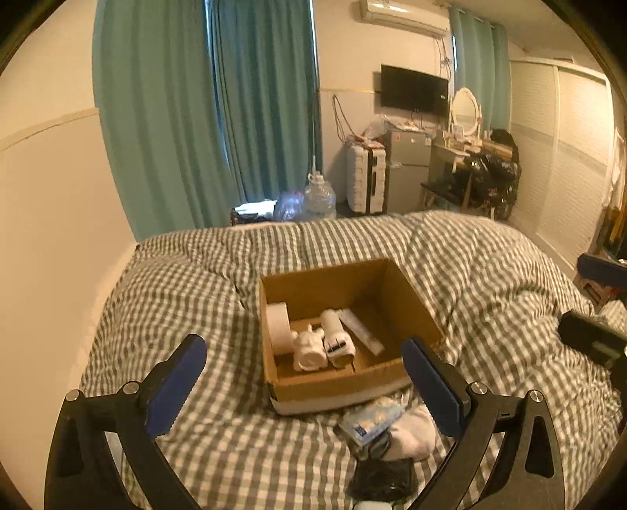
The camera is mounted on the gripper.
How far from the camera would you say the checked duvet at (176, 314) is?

380 millimetres.

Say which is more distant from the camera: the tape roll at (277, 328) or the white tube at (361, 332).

The white tube.

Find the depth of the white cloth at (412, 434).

218 millimetres.

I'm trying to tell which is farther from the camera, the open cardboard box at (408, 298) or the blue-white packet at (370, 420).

The open cardboard box.

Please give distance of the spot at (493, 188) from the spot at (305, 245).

1377 millimetres.

